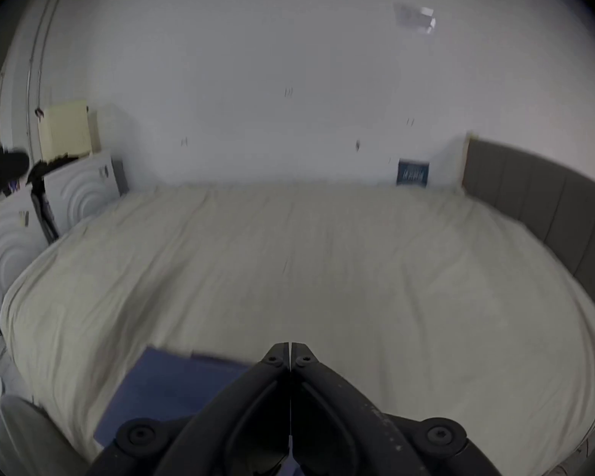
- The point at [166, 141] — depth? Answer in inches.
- ~43.2 in
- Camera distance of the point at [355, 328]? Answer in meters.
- ~0.284 m
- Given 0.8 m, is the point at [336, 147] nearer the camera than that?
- no
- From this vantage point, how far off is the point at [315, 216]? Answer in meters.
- ~0.613 m
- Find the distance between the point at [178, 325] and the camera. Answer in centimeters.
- ~28.5 cm
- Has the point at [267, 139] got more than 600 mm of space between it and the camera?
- yes
